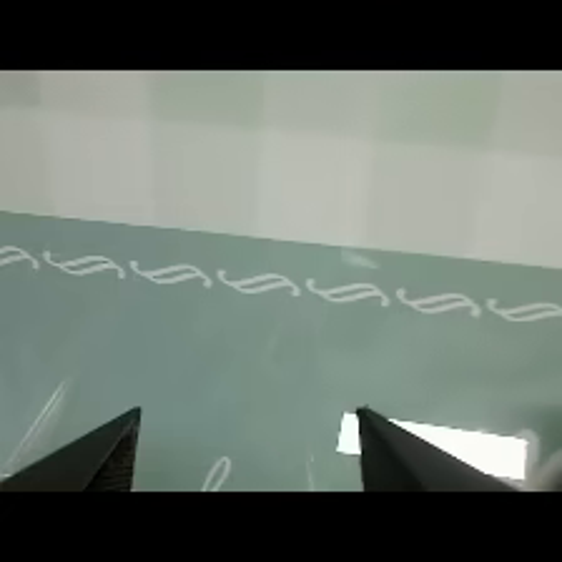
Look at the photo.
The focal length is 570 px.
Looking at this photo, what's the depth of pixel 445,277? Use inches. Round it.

10 in

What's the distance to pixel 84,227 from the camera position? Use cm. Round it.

25 cm

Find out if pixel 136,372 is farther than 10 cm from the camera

yes

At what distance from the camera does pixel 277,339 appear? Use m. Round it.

0.27 m

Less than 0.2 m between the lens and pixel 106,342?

no

